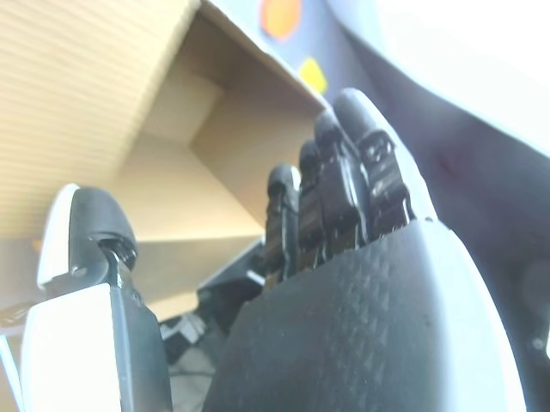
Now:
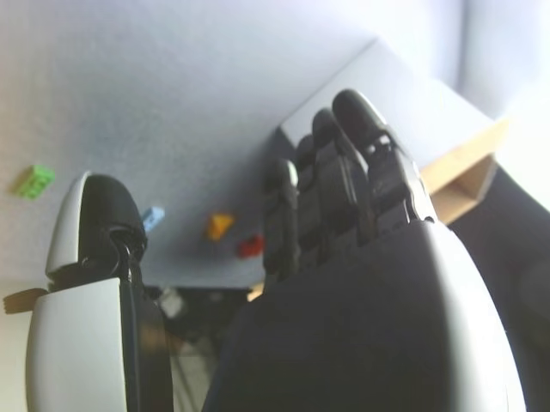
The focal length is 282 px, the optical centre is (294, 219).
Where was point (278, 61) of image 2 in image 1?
out of view
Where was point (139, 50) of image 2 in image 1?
out of view
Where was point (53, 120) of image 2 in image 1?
out of view
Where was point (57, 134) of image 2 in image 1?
out of view
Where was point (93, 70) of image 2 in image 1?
out of view
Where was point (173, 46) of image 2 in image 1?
out of view
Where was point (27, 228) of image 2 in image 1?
out of view
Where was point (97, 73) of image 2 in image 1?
out of view
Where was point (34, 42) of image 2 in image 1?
out of view
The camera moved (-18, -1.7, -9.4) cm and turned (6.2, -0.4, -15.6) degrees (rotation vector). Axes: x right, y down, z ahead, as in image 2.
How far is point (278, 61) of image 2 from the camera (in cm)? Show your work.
In image 1: out of view, so can't triangulate
Depth ≈ 26.6 cm
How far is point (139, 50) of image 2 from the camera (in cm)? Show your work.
In image 1: out of view, so can't triangulate
Depth ≈ 20.6 cm
